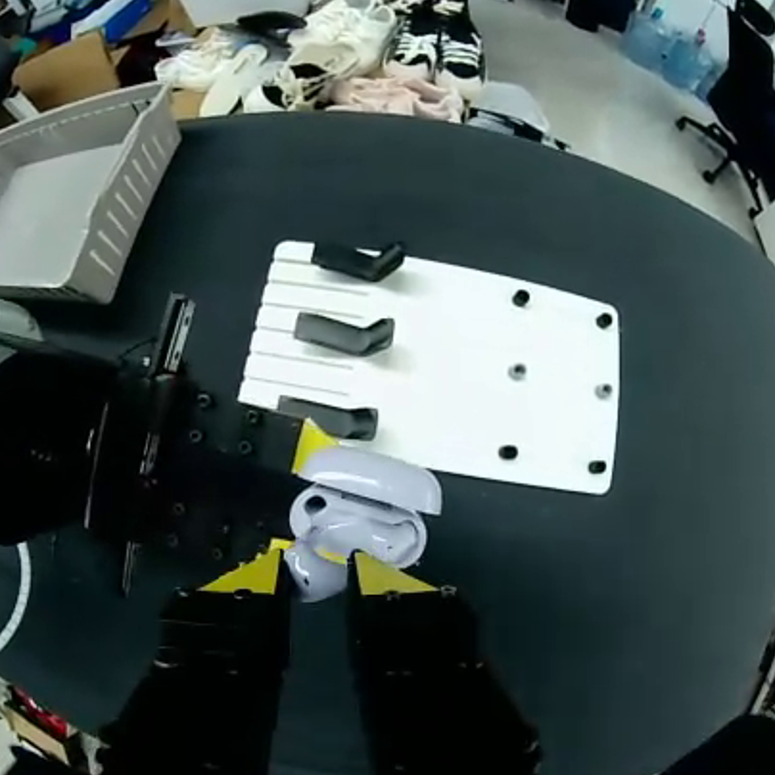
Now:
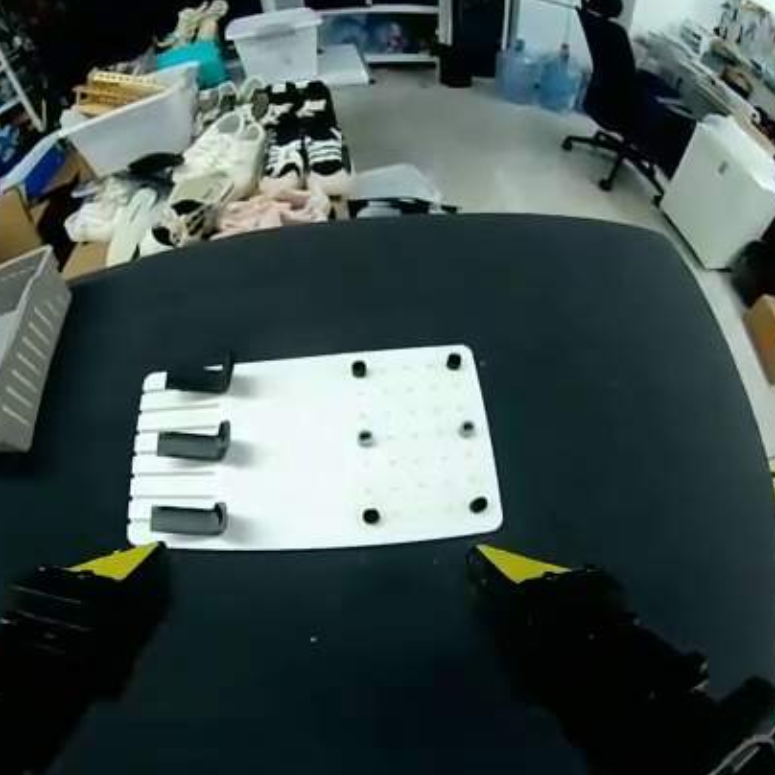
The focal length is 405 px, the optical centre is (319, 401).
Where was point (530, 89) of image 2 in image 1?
[656, 57]
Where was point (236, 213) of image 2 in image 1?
[361, 90]
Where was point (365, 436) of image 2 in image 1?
[519, 369]
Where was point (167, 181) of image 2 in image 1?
[281, 42]
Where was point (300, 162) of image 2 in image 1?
[433, 56]
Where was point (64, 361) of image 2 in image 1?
[161, 210]
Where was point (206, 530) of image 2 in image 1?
[339, 432]
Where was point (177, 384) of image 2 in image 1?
[322, 260]
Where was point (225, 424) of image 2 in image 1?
[387, 322]
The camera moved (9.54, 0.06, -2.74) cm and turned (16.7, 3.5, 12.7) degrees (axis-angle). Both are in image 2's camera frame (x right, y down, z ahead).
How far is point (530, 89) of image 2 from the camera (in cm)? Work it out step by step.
In image 1: (656, 57)
Lens distortion: too large to triangulate
Estimated depth ≈ 180.9 cm
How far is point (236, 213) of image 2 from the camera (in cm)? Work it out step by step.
In image 1: (361, 90)
Lens distortion: too large to triangulate
Estimated depth ≈ 73.0 cm
